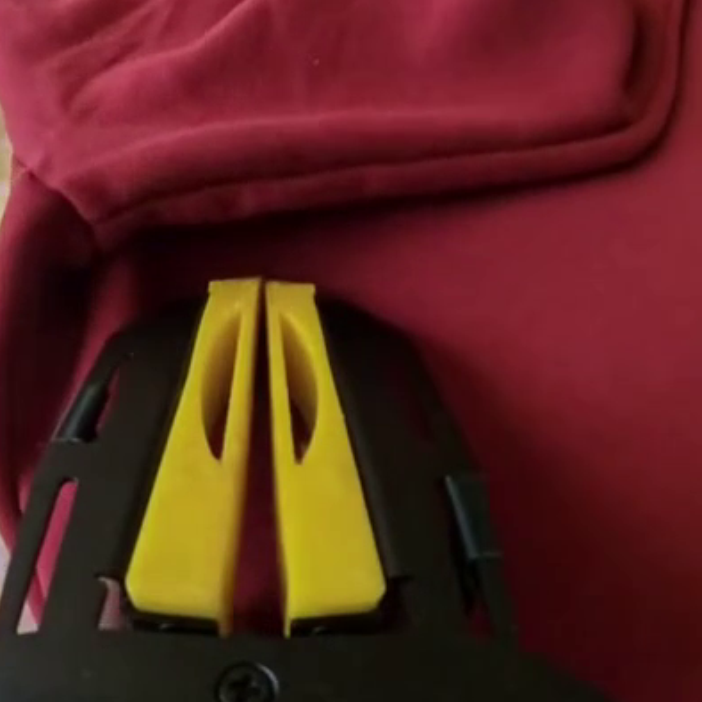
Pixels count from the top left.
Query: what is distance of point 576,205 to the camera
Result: Around 17 cm
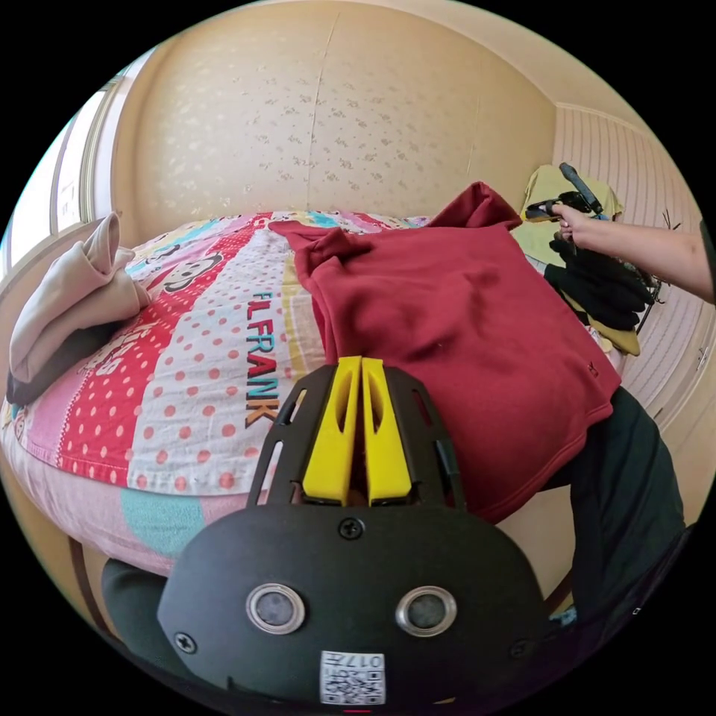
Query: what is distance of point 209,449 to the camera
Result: Around 10 cm
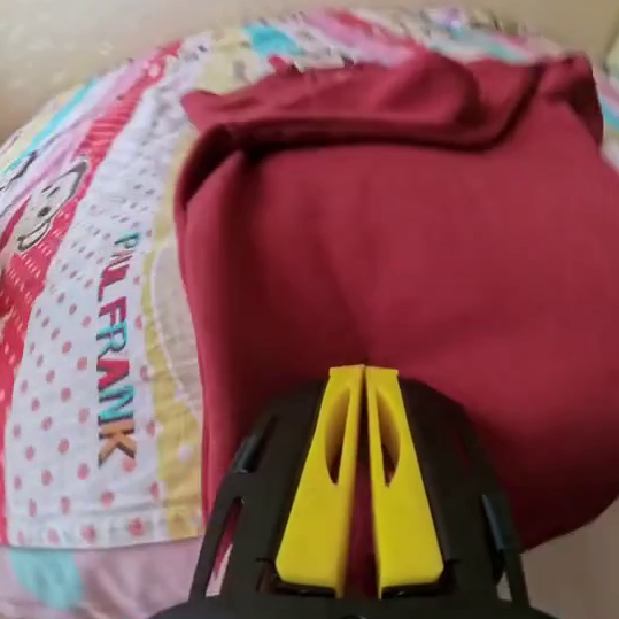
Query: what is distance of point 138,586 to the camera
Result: Around 12 cm
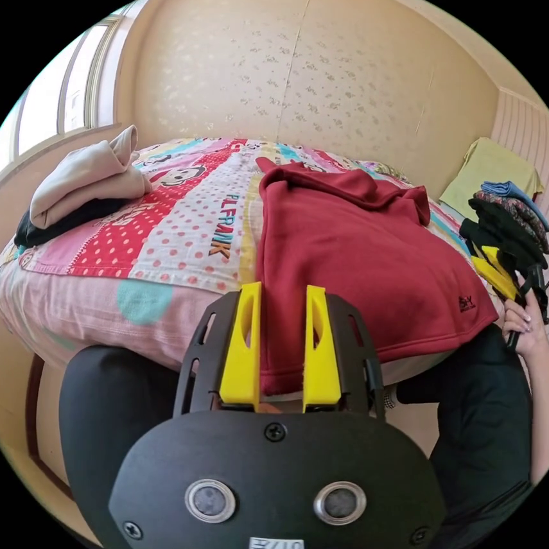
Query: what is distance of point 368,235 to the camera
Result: Around 26 cm
